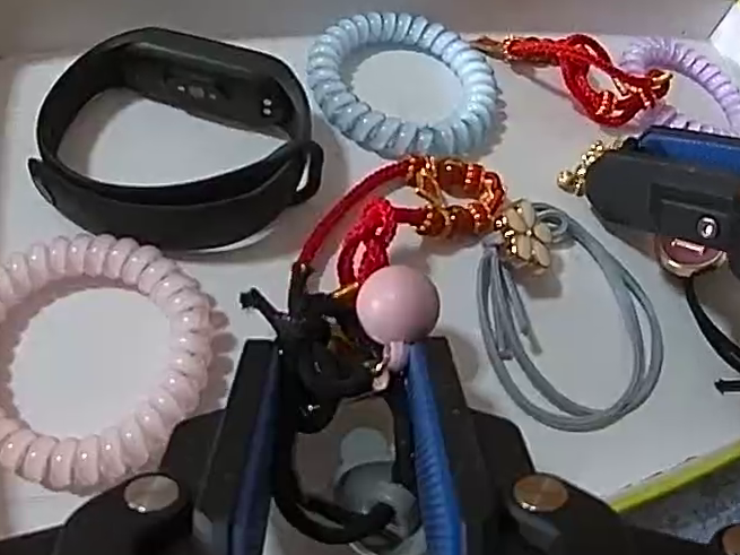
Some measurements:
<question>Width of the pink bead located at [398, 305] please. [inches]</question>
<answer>My estimate is 0.6 in.</answer>
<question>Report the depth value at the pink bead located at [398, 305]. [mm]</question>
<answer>It's 122 mm away.</answer>
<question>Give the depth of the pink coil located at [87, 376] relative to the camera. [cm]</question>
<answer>Looks like 12.7 cm.</answer>
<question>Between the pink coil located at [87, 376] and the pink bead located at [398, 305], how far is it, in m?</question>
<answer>I get 0.063 m.</answer>
